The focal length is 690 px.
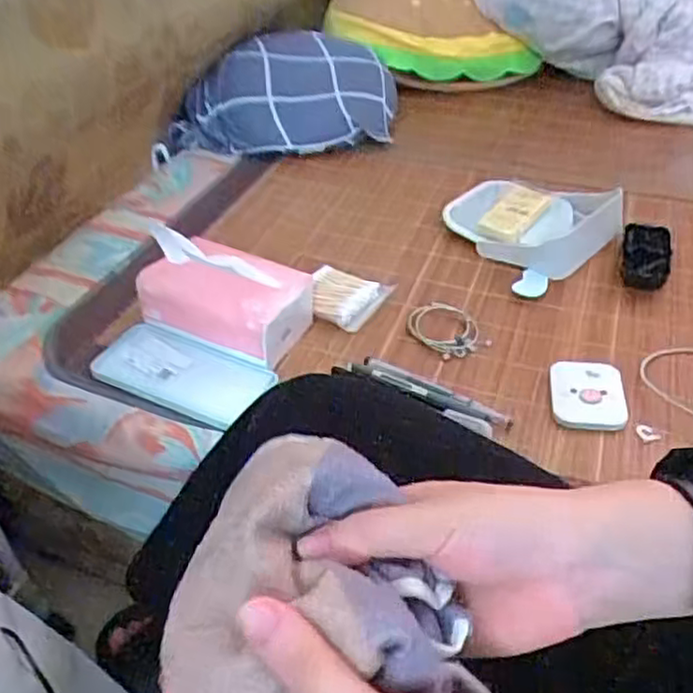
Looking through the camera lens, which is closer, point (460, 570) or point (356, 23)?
point (460, 570)

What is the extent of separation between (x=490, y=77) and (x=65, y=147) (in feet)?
2.44

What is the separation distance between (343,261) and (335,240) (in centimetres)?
4.9

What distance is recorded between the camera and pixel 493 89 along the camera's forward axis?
1185 mm

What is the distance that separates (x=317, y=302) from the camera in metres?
0.72

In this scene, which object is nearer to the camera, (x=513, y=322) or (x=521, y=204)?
(x=513, y=322)

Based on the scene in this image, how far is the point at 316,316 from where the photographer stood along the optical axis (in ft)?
2.35

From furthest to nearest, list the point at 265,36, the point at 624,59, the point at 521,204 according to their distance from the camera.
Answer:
the point at 624,59, the point at 265,36, the point at 521,204

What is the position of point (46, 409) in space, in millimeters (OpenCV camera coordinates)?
(-269, 57, 617)

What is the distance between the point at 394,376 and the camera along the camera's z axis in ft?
2.09

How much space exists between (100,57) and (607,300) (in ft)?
1.96

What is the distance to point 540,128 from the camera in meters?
1.07

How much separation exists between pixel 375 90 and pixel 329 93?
0.250 ft

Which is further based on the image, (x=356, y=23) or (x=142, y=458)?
(x=356, y=23)

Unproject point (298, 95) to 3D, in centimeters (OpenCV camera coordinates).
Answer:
(-6.9, -35.8, 98.0)

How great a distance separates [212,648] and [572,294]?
0.62 meters

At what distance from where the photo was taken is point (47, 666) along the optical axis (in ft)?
1.92

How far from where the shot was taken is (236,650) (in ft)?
0.76

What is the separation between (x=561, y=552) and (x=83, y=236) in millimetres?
712

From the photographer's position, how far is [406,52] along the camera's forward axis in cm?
108.9

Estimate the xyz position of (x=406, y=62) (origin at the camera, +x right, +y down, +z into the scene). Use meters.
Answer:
(0.097, -0.456, 1.106)

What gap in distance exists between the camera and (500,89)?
1183mm

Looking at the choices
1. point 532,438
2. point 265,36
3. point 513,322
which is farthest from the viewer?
point 265,36
